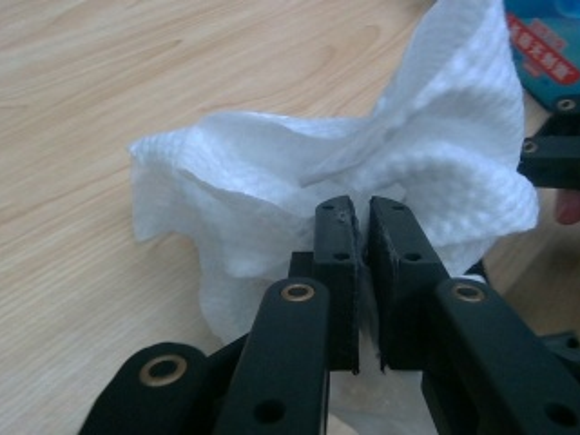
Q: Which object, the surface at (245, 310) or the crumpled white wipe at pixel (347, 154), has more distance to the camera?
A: the surface at (245, 310)
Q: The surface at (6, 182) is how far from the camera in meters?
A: about 0.188 m
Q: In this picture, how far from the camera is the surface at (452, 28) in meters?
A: about 0.100 m
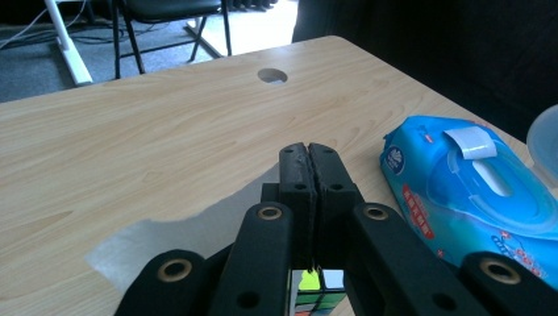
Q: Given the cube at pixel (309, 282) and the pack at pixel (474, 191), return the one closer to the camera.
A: the cube
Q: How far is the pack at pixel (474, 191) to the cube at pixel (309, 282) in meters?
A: about 0.172 m
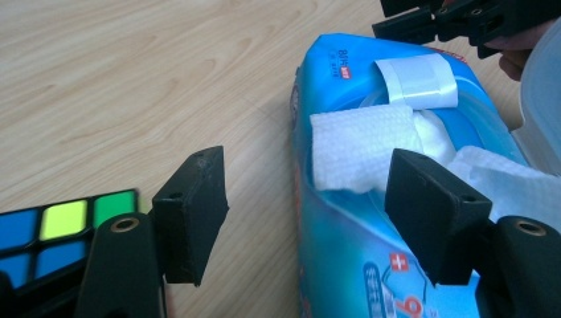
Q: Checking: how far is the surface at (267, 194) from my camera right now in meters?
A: about 0.198 m
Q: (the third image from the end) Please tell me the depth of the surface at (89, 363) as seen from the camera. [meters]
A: about 0.149 m
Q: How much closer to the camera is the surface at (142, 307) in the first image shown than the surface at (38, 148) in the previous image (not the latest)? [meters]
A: 0.137 m
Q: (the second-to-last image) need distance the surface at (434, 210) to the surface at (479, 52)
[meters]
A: about 1.106 m
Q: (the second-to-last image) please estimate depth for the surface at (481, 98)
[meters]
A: about 1.110 m
